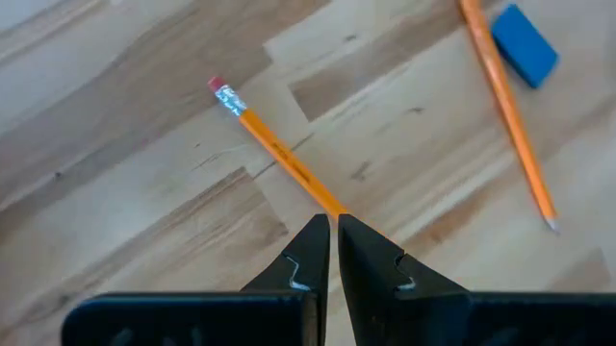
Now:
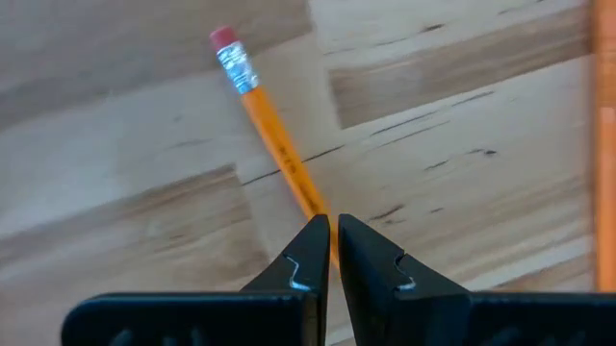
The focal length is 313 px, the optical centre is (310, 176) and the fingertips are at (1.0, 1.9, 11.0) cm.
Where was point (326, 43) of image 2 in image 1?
[283, 68]
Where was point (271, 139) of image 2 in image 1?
[265, 140]
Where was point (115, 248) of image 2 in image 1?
[177, 246]
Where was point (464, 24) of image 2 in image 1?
[371, 30]
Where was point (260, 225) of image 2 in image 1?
[273, 204]
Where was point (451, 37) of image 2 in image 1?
[365, 41]
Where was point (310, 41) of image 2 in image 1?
[272, 70]
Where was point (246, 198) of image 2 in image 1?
[259, 186]
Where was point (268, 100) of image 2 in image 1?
[256, 116]
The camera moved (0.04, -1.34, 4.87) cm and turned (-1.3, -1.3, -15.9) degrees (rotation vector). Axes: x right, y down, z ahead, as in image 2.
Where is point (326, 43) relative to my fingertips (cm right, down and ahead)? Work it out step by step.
Same point in image 1: (283, 68)
Lens distortion: small
With the camera's turn undone = (283, 68) rotated by (1.3, 1.3, 15.9) degrees = (322, 58)
Parallax in y = 58 - 43 = 15 px
Pixels from centre = 58 - 176 = -118 px
Depth = (focal length * move down - pixels from centre * move ahead) / parallax = (313 * (-1.34) - (-118) * 4.87) / 15 = (-419.42 - (-574.66)) / 15 = 155.24 / 15 = 10.3 cm
Right of the camera = (x - centre x) * depth / focal length = (326 - 310) * 10.3 / 313 = 0.5 cm
Down from the camera = (y - centre y) * depth / focal length = (43 - 176) * 10.3 / 313 = -4.4 cm
From the fingertips = (right, down, depth) - fingertips = (0.5, -4.4, 10.3) - (1.0, 1.9, 11.0) = (-0.5, -6.3, -0.7) cm
Between the fingers? no
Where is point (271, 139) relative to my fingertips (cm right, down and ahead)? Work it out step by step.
Same point in image 1: (265, 140)
Lens distortion: small
With the camera's turn undone = (265, 140) rotated by (1.3, 1.3, 15.9) degrees = (285, 123)
Parallax in y = 123 - 139 = -16 px
Pixels from centre = 123 - 176 = -53 px
Depth = (focal length * move down - pixels from centre * move ahead) / parallax = (313 * (-1.34) - (-53) * 4.87) / (-16) = (-419.42 - (-258.11)) / (-16) = -161.31 / (-16) = 10.1 cm
Right of the camera = (x - centre x) * depth / focal length = (271 - 310) * 10.1 / 313 = -1.3 cm
Down from the camera = (y - centre y) * depth / focal length = (139 - 176) * 10.1 / 313 = -1.2 cm
From the fingertips = (right, down, depth) - fingertips = (-1.3, -1.2, 10.1) - (1.0, 1.9, 11.0) = (-2.3, -3.1, -0.9) cm
Between the fingers? no
